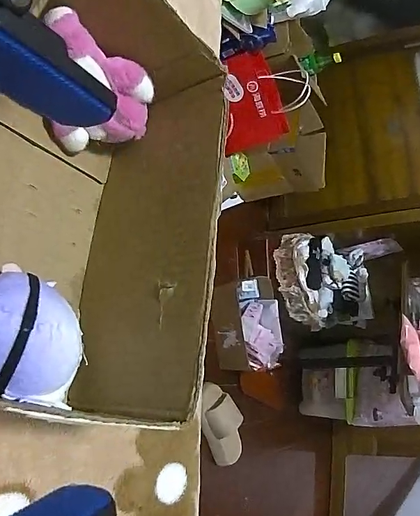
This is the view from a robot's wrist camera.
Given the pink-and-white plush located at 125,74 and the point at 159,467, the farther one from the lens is the point at 159,467.
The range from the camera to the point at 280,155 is 45.1 inches.
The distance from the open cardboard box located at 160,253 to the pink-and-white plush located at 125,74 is 5.0 inches.
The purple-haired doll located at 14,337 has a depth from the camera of 7.6 inches.
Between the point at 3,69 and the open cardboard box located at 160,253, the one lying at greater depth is the open cardboard box located at 160,253.
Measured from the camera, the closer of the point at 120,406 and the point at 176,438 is the point at 120,406.
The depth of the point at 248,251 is 50.4 inches.
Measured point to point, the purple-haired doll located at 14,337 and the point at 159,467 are 7.4 inches apart.
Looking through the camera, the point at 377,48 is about 54.6 inches away.
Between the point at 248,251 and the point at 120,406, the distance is 41.9 inches.
